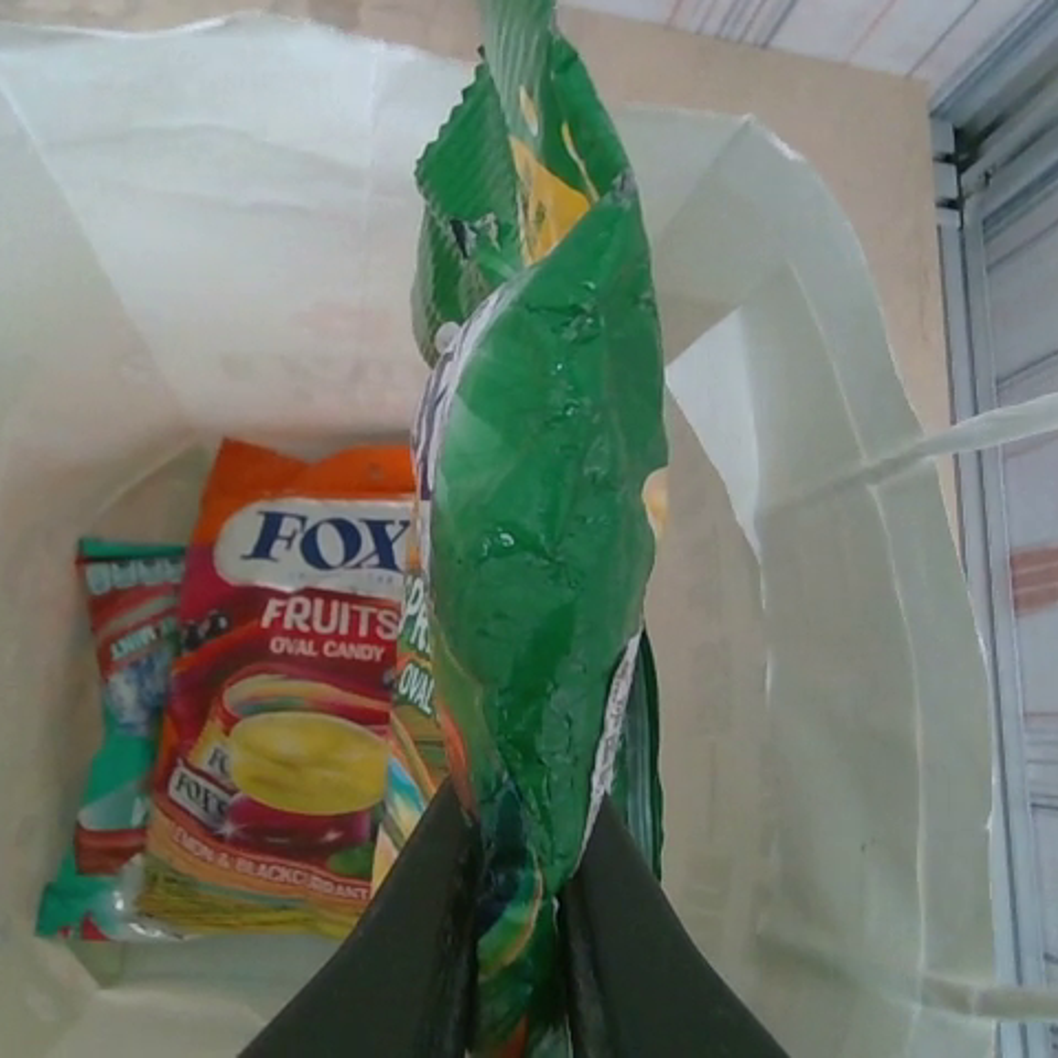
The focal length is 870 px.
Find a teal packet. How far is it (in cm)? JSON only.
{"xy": [120, 662], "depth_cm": 30.0}
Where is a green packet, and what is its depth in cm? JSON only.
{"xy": [549, 552], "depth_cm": 6.9}
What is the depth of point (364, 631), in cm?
28.2
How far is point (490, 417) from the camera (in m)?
0.07
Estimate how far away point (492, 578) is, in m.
0.07
